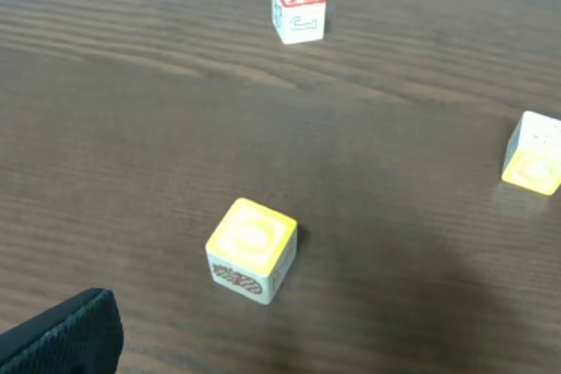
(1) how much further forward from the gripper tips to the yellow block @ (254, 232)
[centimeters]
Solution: Approx. 10.0 cm
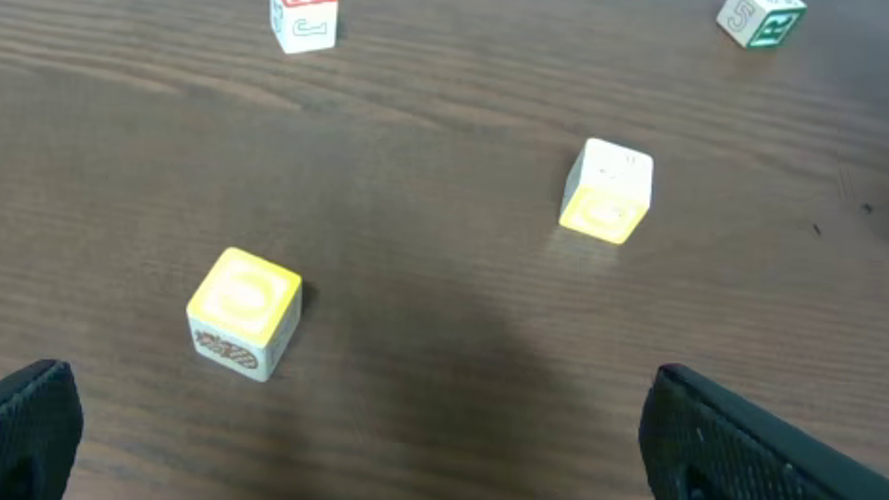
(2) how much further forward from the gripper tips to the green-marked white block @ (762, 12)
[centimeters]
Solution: Approx. 30.4 cm
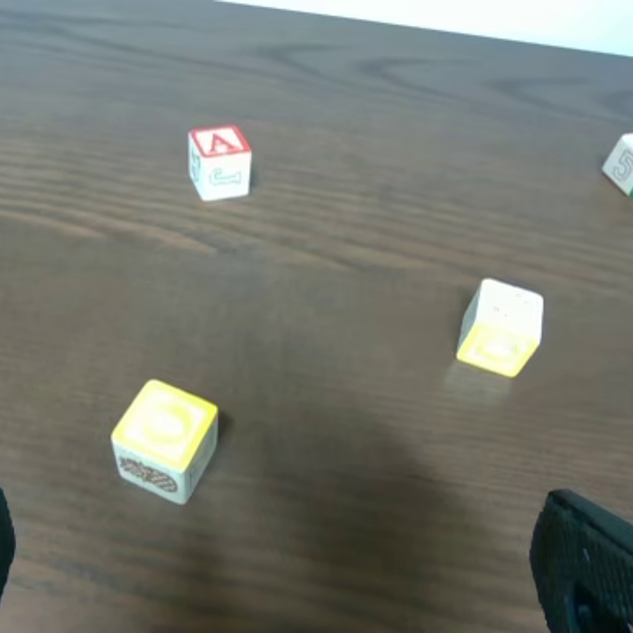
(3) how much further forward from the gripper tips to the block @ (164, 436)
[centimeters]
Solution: Approx. 9.4 cm
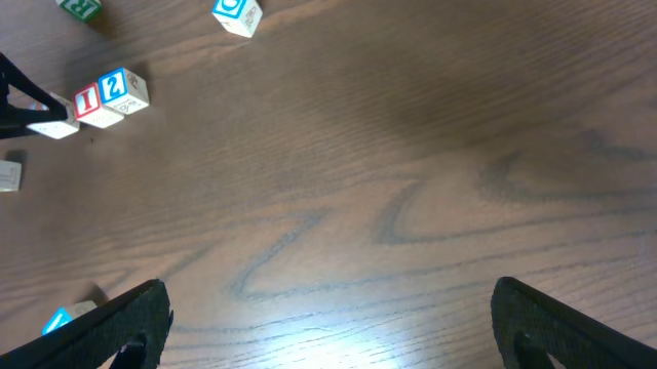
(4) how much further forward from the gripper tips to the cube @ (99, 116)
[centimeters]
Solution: Approx. 24.8 cm
